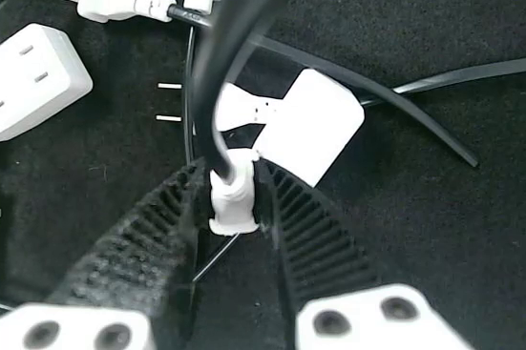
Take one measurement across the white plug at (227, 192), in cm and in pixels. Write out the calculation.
Actual size ≈ 1.2 cm
Edges: (211, 192), (254, 192)
Apparent size = 254 - 211 = 43 px
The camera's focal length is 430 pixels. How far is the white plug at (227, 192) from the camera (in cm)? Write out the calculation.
Depth = focal length × actual size / apparent size = 430 × 1.2 / 43 = 12.0 cm
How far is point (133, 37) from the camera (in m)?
0.180
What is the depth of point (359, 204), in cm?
16.3
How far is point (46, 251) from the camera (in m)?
0.184
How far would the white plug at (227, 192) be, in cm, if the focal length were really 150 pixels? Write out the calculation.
Depth = focal length × actual size / apparent size = 150 × 1.2 / 43 = 4.2 cm
